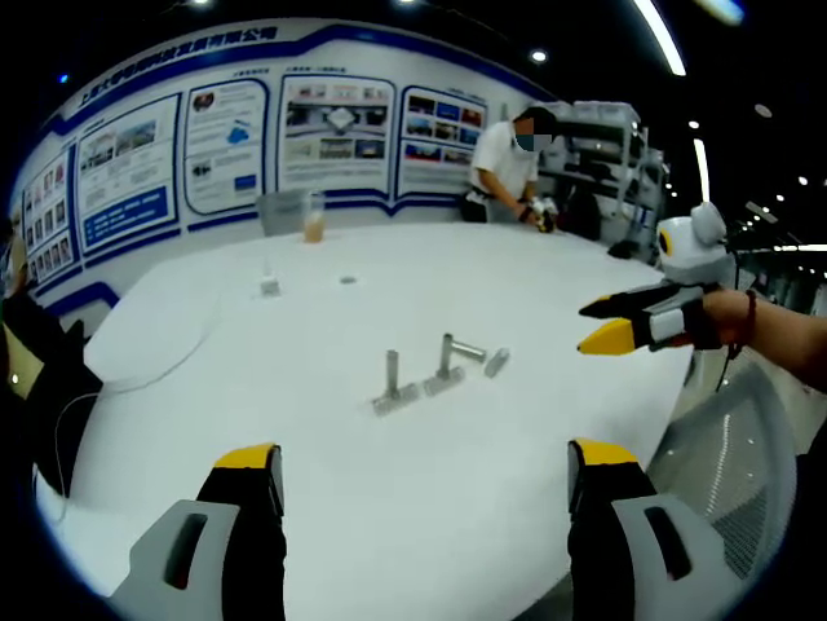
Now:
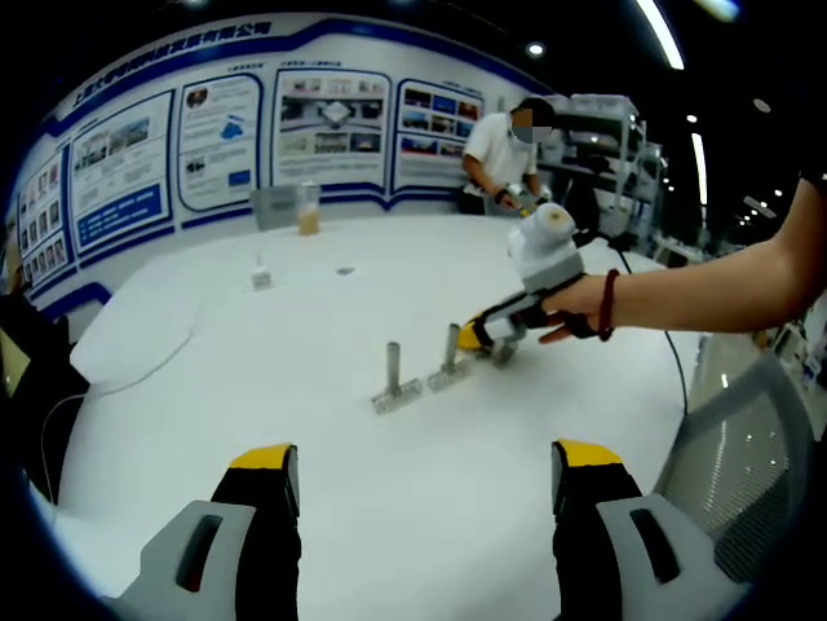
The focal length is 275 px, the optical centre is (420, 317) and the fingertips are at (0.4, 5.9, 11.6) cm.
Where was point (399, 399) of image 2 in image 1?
[398, 401]
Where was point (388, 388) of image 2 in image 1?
[387, 392]
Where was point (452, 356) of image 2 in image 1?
[447, 363]
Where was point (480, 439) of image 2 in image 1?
[471, 439]
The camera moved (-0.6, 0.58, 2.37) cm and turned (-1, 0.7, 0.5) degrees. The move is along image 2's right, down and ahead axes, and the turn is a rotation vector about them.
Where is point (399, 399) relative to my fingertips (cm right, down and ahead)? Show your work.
Same point in image 1: (398, 401)
Lens distortion: small
Without the rotation = (398, 401) rotated by (1, -0.7, -0.5) degrees = (395, 396)
Disparity in x = 395 − 399 = -4 px, too small to triangulate
Estimated depth ≈ 26.2 cm
Right of the camera ≈ -2.0 cm
Down from the camera ≈ 8.1 cm
From the fingertips = (right, down, depth) − fingertips = (-2.0, 8.1, 26.2) − (0.4, 5.9, 11.6) = (-2.4, 2.2, 14.6) cm
Would closing now pinch that exact spot? no
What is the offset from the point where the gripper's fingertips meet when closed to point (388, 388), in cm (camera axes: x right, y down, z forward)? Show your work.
Same point in image 1: (387, 392)
Lens distortion: small
Without the rotation = (387, 392) rotated by (1, -0.7, -0.5) degrees = (384, 387)
Disparity in x = 384 − 388 = -4 px, too small to triangulate
Estimated depth ≈ 26.4 cm
Right of the camera ≈ -3.2 cm
Down from the camera ≈ 7.1 cm
From the fingertips = (right, down, depth) − fingertips = (-3.2, 7.1, 26.4) − (0.4, 5.9, 11.6) = (-3.6, 1.2, 14.8) cm
Would closing now pinch that exact spot? no
